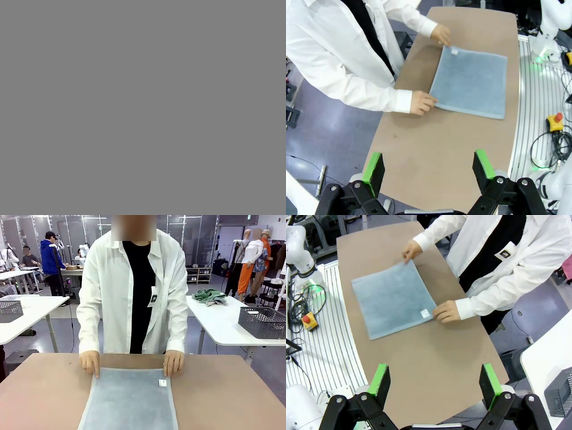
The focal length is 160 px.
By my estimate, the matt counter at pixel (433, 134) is 66.7 cm from the camera.
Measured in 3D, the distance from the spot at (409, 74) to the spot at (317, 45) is 48.7 cm.
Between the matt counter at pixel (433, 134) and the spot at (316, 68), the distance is 50.9 cm.
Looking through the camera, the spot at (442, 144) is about 64.3 cm away.
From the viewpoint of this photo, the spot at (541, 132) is 68.1 cm away.
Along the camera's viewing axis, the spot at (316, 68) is 42.6 cm out.
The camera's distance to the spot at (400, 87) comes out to 79.7 cm.
